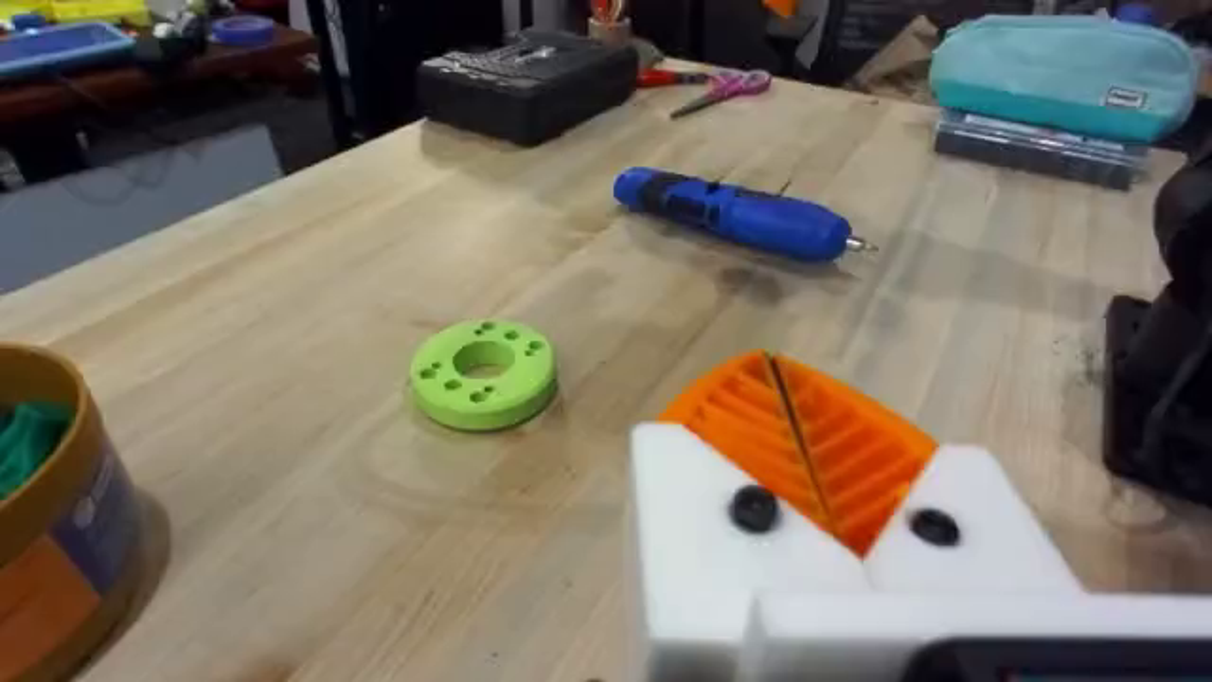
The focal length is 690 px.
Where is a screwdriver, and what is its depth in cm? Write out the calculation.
Position in the image: (735, 209)
Opposite edges: (732, 241), (745, 187)
Span in pixels = sqrt((745 - 732)^2 + (241 - 187)^2) = 56 px
Physical span: about 4.5 cm
Distance = focal length * physical span / span in pixels = 690 * 4.5 / 56 = 55.4 cm
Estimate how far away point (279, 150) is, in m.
1.563
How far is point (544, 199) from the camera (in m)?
0.641
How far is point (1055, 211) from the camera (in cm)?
64.1
